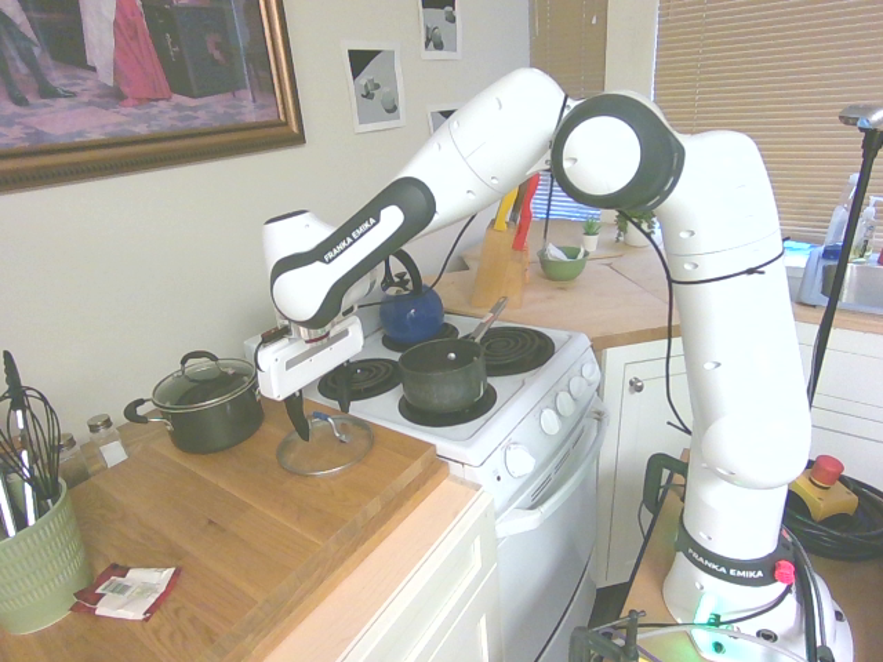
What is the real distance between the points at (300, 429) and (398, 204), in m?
0.434
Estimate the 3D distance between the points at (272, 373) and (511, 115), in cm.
47.6
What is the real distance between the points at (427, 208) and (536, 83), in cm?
17.1
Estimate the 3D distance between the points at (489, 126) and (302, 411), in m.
0.514
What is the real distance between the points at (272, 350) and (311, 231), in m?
0.179
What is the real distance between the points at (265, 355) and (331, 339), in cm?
12.4
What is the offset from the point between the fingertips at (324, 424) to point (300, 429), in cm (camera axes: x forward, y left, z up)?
-4.2, 3.1, -0.2
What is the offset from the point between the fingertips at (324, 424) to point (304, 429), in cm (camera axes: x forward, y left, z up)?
-5.0, 2.2, 0.0
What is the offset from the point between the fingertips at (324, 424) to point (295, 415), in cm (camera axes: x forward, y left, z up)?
-5.9, 3.3, 2.3
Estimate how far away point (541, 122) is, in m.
0.575
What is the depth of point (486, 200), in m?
0.646
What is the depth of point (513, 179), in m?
0.623
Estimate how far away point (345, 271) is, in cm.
65.9
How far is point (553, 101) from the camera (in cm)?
57.2
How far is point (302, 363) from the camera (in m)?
0.838
